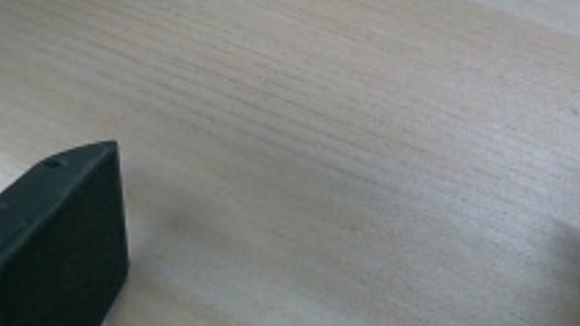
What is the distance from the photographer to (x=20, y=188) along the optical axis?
72 millimetres

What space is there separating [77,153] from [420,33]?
0.074 metres

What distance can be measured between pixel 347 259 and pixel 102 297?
4.0 cm

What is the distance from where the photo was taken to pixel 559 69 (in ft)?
0.385

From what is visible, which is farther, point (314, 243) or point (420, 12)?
point (420, 12)

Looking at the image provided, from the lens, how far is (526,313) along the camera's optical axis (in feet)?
0.317

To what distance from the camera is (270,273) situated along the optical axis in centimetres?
10.1

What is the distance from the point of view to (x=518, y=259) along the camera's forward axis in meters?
0.101

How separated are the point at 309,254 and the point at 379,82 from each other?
0.038 meters

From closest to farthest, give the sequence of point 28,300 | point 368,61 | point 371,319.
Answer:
point 28,300
point 371,319
point 368,61

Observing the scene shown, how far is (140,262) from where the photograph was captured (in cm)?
10.3

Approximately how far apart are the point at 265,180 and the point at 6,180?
0.047 meters

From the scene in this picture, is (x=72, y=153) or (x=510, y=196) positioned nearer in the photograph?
(x=72, y=153)

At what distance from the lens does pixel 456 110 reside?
0.114 meters

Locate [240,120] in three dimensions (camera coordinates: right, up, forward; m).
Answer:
(-0.009, 0.008, 0.115)

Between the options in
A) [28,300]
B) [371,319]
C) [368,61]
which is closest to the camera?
[28,300]

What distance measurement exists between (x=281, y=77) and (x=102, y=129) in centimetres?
3.6

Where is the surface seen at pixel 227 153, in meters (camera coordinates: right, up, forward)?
(-0.012, 0.002, 0.112)

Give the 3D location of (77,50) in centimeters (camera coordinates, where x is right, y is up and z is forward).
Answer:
(-4.4, 2.4, 12.4)

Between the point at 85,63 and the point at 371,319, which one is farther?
the point at 85,63

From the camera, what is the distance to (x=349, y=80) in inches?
4.65

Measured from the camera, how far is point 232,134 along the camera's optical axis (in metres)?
0.114

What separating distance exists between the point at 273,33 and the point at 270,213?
4.0 centimetres
